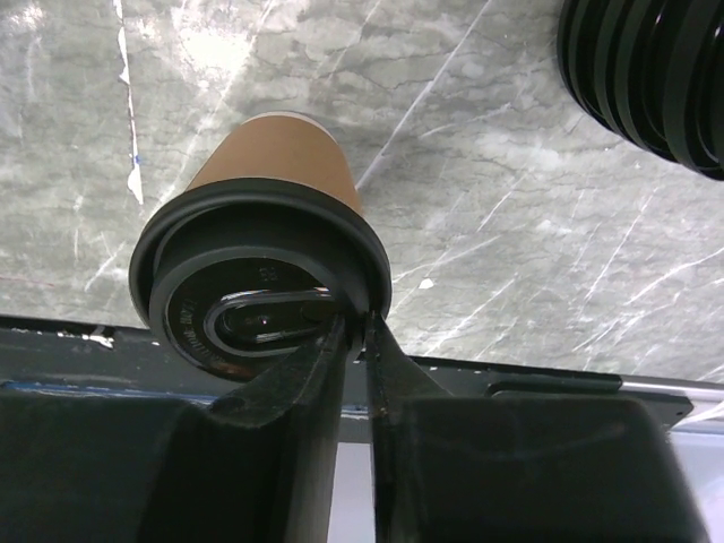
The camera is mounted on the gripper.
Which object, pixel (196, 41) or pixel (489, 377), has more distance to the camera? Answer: pixel (489, 377)
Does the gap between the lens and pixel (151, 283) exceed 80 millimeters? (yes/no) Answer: yes
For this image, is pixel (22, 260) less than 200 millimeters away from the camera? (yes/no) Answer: no
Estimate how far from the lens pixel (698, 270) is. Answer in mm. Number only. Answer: 301
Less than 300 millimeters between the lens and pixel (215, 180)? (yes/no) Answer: yes
